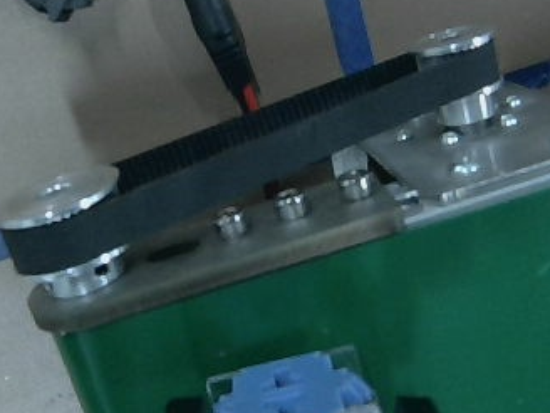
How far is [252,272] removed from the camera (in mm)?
166

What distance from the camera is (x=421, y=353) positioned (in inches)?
7.08

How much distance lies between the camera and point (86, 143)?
22.2 cm

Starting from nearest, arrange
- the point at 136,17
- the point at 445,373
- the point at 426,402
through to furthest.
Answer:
the point at 426,402 < the point at 445,373 < the point at 136,17

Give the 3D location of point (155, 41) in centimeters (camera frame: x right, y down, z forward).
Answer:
(-3.4, -4.7, 21.6)

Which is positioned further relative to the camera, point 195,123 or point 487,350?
point 195,123

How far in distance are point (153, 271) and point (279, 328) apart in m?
0.03

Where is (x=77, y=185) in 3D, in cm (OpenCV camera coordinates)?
(-4.2, -0.4, 16.6)

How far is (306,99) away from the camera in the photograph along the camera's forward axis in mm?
189

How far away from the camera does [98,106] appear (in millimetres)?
219

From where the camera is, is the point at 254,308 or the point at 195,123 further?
the point at 195,123

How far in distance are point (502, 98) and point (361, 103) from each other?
2.18 inches

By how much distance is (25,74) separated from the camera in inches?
8.38

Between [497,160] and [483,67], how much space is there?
26 millimetres

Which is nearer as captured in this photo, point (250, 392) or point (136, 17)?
point (250, 392)

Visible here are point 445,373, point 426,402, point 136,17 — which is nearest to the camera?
point 426,402

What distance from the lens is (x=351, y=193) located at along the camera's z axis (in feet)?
0.57

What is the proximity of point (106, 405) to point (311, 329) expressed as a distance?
0.05 meters

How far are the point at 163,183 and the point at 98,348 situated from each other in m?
0.04

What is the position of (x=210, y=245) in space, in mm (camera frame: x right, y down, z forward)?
(-14, 9, 170)

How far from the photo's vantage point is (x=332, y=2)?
0.724ft

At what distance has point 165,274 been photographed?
165 mm

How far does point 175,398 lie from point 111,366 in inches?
0.69
